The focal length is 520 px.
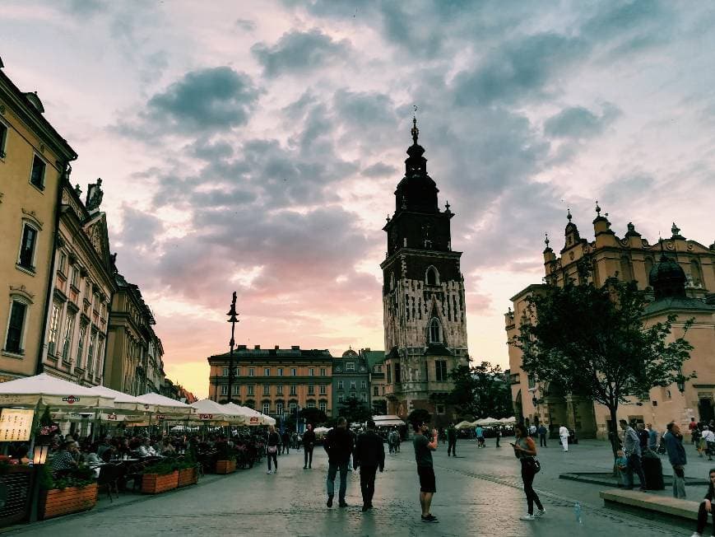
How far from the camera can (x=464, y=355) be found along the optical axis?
76.5 meters

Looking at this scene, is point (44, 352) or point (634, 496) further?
point (44, 352)

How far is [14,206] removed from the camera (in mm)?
20044

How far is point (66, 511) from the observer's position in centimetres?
1009

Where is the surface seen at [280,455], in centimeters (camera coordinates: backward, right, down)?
(-3741, -551, 1330)

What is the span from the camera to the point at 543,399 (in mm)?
46045

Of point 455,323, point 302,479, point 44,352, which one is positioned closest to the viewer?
point 302,479

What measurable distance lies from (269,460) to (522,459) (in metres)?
13.4

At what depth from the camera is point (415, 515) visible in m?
9.70

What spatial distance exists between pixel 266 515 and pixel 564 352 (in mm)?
12839

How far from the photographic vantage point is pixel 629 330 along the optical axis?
58.6ft

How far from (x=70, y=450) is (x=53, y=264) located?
13.6 meters

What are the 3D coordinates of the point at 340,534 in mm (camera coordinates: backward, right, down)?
(-7933, -260, 4016)

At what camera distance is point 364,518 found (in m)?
9.42

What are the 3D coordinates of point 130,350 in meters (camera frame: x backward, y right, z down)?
(-45.27, -19.59, 7.07)

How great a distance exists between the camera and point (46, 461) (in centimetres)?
1001

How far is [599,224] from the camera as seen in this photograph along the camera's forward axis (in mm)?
46918

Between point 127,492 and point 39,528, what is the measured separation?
5387 millimetres

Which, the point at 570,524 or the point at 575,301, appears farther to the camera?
the point at 575,301

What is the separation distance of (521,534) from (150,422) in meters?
19.6

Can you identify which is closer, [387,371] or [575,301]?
[575,301]

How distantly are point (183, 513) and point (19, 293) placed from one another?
14.7 m

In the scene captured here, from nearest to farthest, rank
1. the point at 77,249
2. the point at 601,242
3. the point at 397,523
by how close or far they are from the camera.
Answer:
the point at 397,523
the point at 77,249
the point at 601,242
